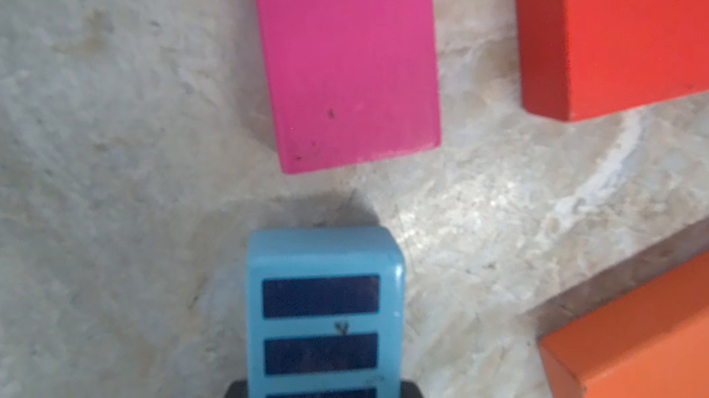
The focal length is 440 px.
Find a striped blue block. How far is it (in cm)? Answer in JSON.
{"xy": [327, 277], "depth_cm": 7.9}
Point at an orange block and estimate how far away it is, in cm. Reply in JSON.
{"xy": [688, 348], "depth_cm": 9.6}
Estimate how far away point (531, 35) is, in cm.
8.6
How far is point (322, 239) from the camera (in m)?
0.084
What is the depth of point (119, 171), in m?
0.085
